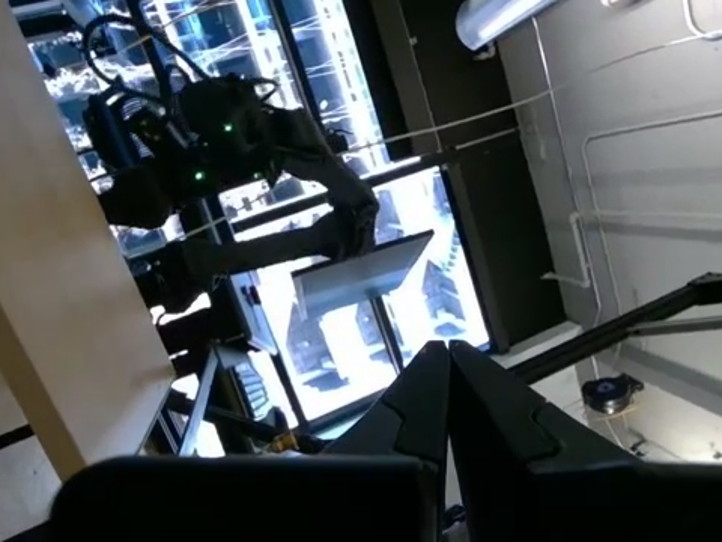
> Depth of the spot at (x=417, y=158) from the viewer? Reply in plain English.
The spot at (x=417, y=158) sits about 3.49 meters away.
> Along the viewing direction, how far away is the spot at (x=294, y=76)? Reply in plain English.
Around 3.41 meters.
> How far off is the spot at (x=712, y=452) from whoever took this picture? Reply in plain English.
Roughly 2.88 meters.
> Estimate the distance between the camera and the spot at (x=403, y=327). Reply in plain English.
The depth is 3.74 meters.
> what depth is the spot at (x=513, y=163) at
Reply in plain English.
The camera is 3.61 meters from the spot at (x=513, y=163).
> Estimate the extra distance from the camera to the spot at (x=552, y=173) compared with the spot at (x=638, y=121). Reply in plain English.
Approximately 0.83 meters.
